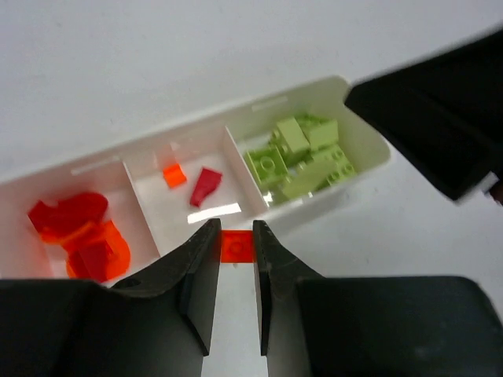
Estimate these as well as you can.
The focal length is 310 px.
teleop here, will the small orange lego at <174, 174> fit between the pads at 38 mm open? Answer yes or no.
yes

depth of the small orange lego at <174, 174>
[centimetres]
Close to 26.9 cm.

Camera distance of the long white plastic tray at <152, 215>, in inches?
The camera is 10.2 in from the long white plastic tray at <152, 215>.

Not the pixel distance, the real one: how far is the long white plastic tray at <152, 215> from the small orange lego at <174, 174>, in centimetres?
Around 4.0 cm, point to point.

